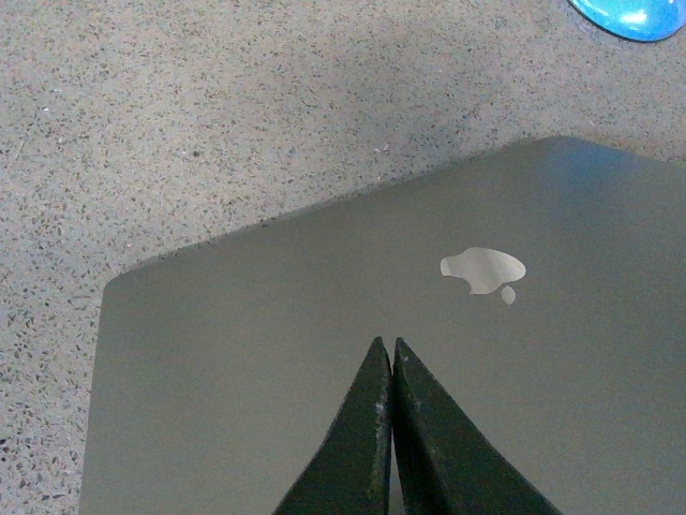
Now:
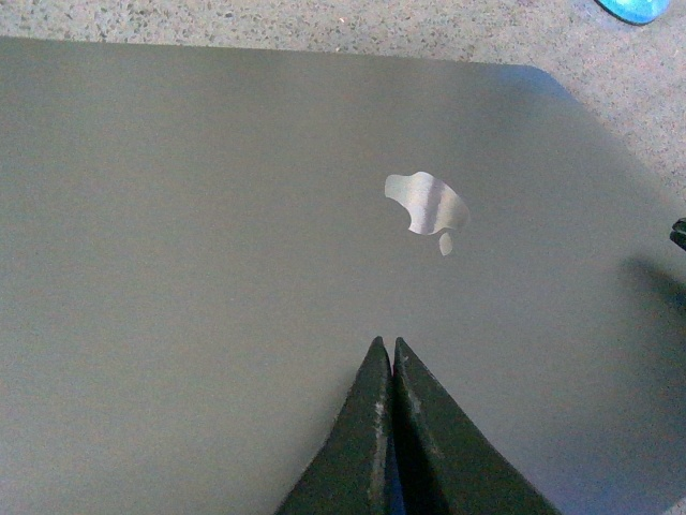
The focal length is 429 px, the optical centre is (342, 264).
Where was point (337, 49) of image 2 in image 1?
[378, 178]
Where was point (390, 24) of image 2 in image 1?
[418, 137]
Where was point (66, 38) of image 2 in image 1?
[186, 242]
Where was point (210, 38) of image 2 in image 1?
[281, 205]
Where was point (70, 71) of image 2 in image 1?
[196, 273]
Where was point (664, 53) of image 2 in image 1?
out of view
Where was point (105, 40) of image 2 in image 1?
[210, 235]
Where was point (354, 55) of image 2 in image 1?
[393, 180]
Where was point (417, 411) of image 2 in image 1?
on the gripper
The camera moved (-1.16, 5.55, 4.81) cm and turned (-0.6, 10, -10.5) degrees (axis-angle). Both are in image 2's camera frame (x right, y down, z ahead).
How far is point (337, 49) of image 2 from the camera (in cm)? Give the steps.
Match in image 1: (378, 178)
Lens distortion: small
With the camera's turn undone = (378, 178) rotated by (0.6, -10, 10.5) degrees = (319, 175)
Parallax in y = 175 - 49 = 126 px
Pixels from centre = 175 - 264 = -89 px
Depth = (focal length · move down - pixels from centre · move ahead) / parallax = (429 · 5.55 - (-89) · 4.81) / 126 = (2380.95 - (-428.09)) / 126 = 2809.04 / 126 = 22.3 cm
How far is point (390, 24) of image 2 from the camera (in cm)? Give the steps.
Match in image 1: (418, 137)
Lens distortion: small
With the camera's turn undone = (418, 137) rotated by (0.6, -10, 10.5) degrees = (365, 144)
Parallax in y = 144 - 24 = 120 px
Pixels from centre = 144 - 264 = -120 px
Depth = (focal length · move down - pixels from centre · move ahead) / parallax = (429 · 5.55 - (-120) · 4.81) / 120 = (2380.95 - (-577.2)) / 120 = 2958.15 / 120 = 24.7 cm
